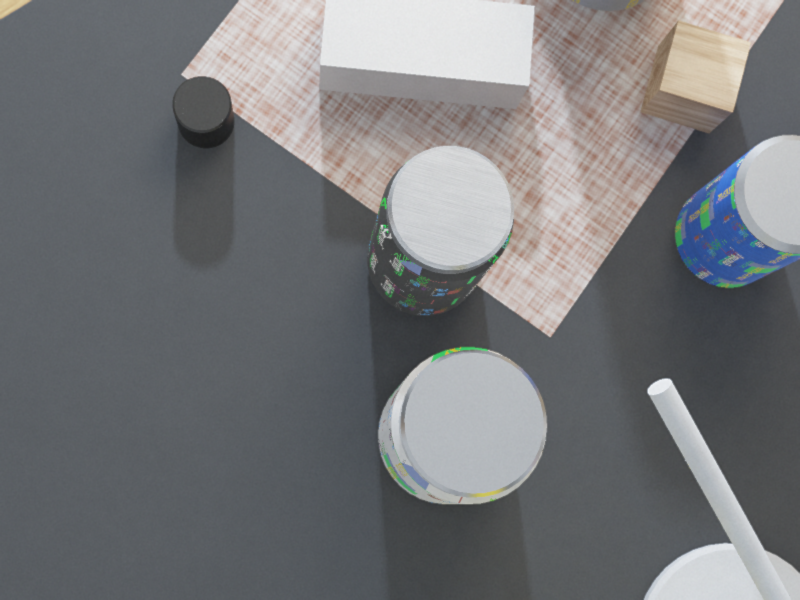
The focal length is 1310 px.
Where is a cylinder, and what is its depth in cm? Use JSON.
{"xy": [203, 111], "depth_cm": 77.9}
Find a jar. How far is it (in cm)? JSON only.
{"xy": [439, 229], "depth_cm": 66.1}
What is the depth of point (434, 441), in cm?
66.0
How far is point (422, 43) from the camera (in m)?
0.79
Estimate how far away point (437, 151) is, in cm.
66.7
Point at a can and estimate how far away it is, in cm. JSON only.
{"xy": [745, 217], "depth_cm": 70.9}
